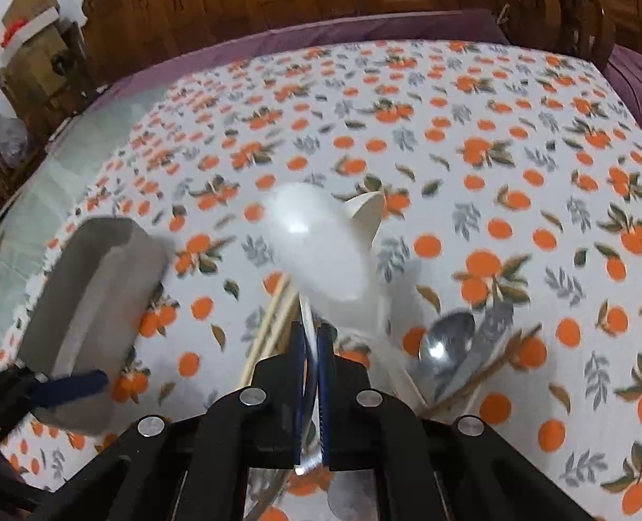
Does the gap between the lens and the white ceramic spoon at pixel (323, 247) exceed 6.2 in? No.
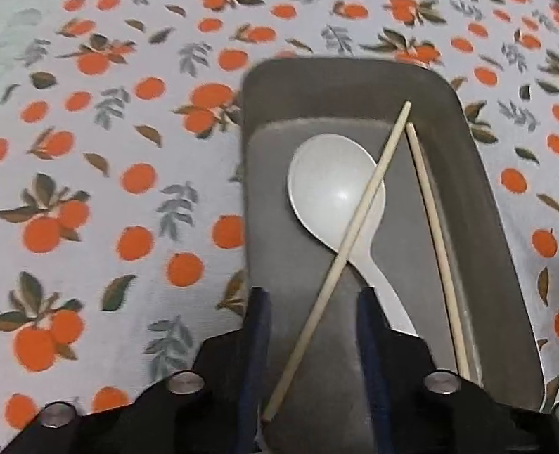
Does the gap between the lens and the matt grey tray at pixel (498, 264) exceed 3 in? Yes.
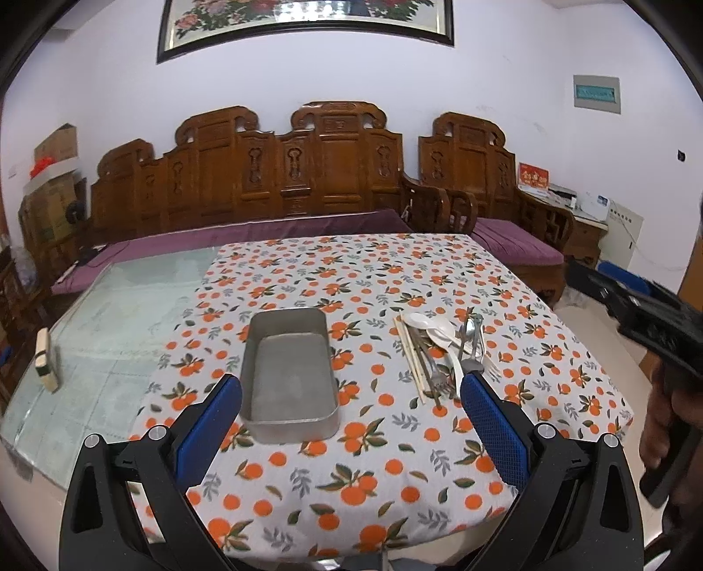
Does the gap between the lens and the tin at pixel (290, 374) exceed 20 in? No.
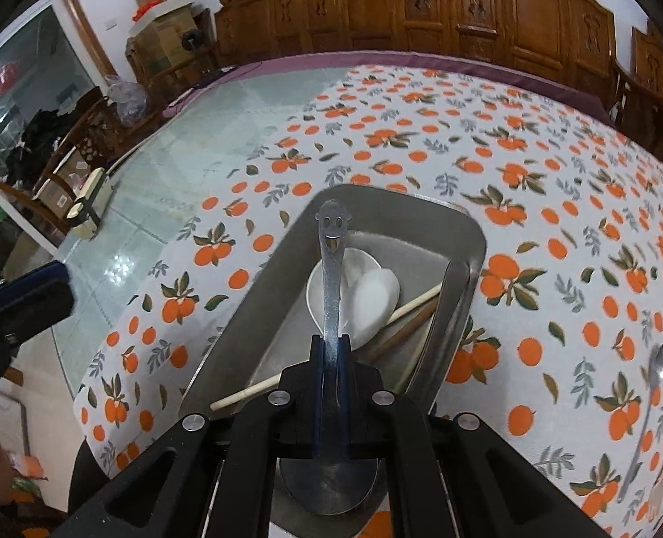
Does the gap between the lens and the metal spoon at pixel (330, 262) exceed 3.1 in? Yes.
